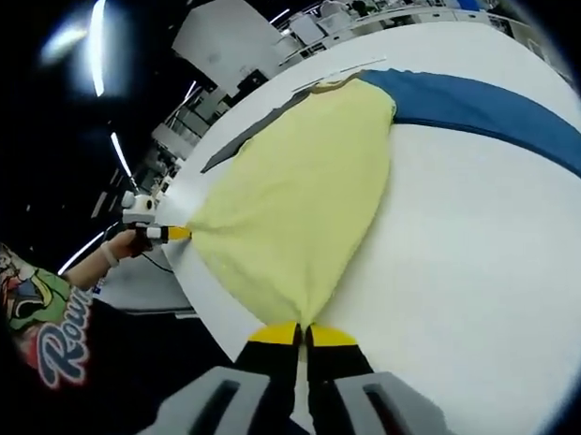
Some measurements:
Question: Of point (315, 307) and point (234, 75), which lies nearer to the camera?
Answer: Pretty sure it's point (315, 307).

Question: How far is point (373, 123) from me, looking through this camera?
Answer: Somewhere near 17.9 centimetres.

Question: Quick one: depth of point (350, 164)?
Answer: 16.5 centimetres, roughly.

Question: Is point (177, 305) in front of point (229, 122), as seen from the camera? Return a boolean.
Answer: True

Question: Estimate how far point (177, 305) lies from point (292, 260) in the physical scene.
Answer: About 24.4 centimetres.

